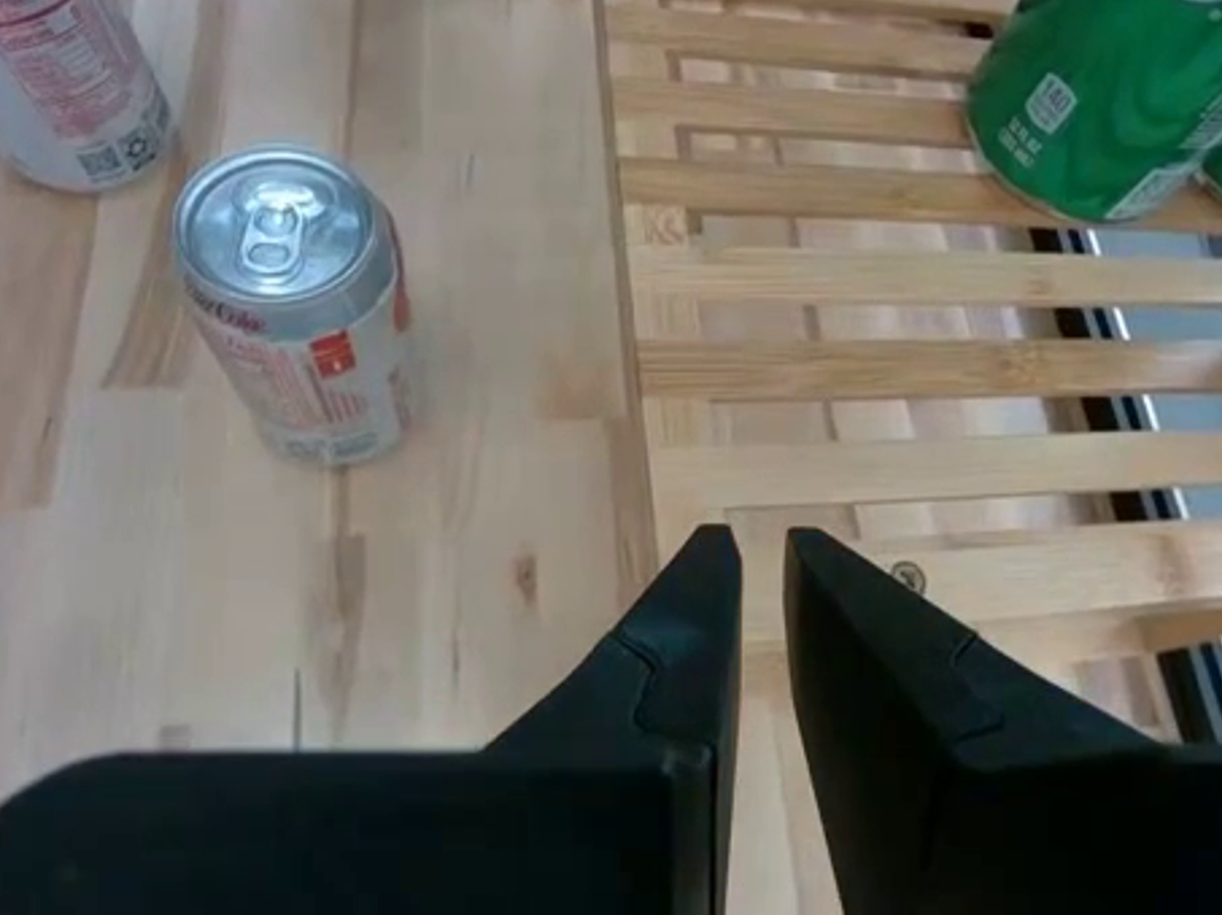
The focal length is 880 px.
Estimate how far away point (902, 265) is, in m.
0.232
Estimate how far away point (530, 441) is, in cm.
36.7
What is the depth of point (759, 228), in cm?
22.8
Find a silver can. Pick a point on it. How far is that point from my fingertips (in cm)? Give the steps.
Where the fingertips would meet: at (780, 571), depth ≈ 10.9 cm
Silver can: at (284, 230), depth ≈ 24.9 cm
Ahead = object depth - fingertip depth = 24.9 - 10.9 = 14.0 cm
Right of the fingertips ≈ -12.8 cm
Down from the fingertips ≈ -7.3 cm
Distance = sqrt(ahead^2 + right^2 + down^2) = sqrt(14.0^2 + (-12.8)^2 + (-7.3)^2) = 20.3 cm
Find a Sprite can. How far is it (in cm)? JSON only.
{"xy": [1166, 33], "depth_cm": 18.8}
